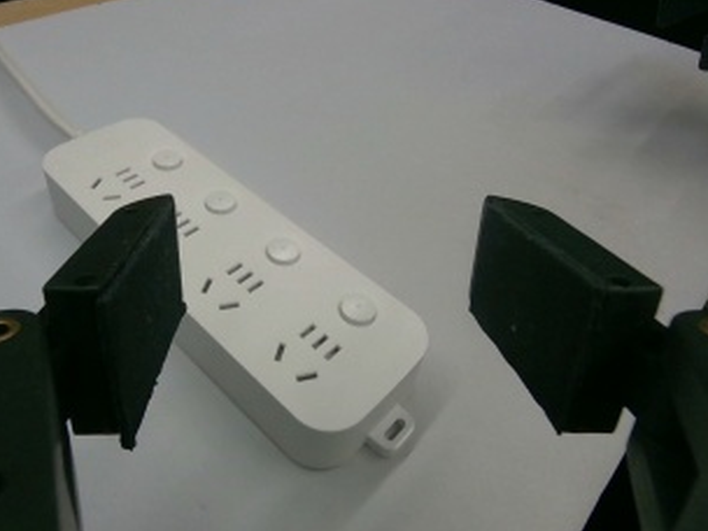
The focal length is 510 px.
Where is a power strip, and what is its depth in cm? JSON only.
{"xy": [301, 338], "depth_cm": 19.1}
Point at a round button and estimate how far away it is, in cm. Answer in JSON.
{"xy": [357, 308], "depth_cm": 20.1}
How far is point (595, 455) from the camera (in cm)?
19.9
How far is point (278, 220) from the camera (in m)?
0.236
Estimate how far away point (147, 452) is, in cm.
18.8
